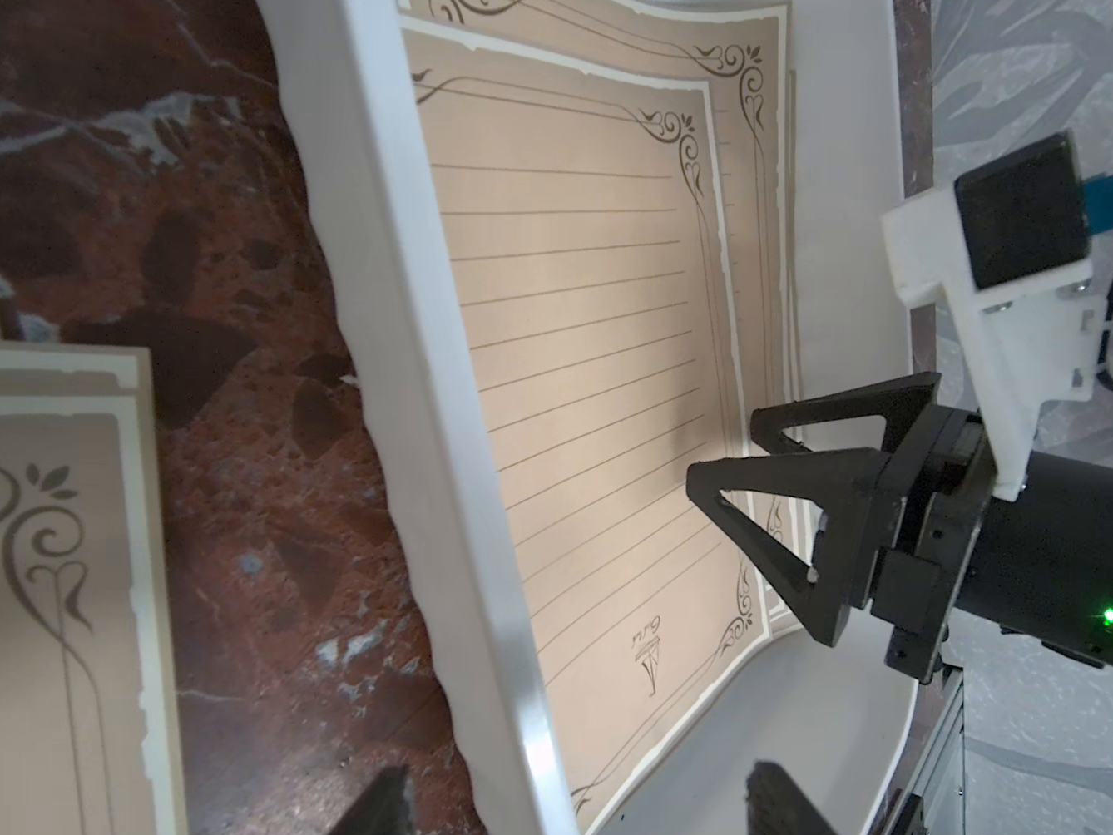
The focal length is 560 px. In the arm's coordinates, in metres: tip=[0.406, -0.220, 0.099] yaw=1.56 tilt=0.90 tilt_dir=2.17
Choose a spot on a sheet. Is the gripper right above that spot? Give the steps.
Sheet: pixel (571, 151)
Going straight down, the gripper lands at: (533, 766)
Error right in the picture ≈ 0.069 m
Error up in the picture ≈ 0.157 m
Picture right, in the arm's axes = (cos(yaw), sin(yaw)) = (cos(1.56), sin(1.56)) = (0.011, 1.000)
Picture up, in the arm's axes = (-sin(yaw), cos(yaw)) = (-1.000, 0.011)
Move = error right × picture right + error up × picture up = 0.069 × (0.011, 1.000) + 0.157 × (-1.000, 0.011) = (-0.156, 0.071) m
Goal = tip + move = (0.406, -0.220) + (-0.156, 0.071) = (0.250, -0.149) m
Distance to move = √((-0.156)² + 0.071²) = 0.171 m
Lined up (within 0.02 m)? 0.171 ≥ 0.02, so no
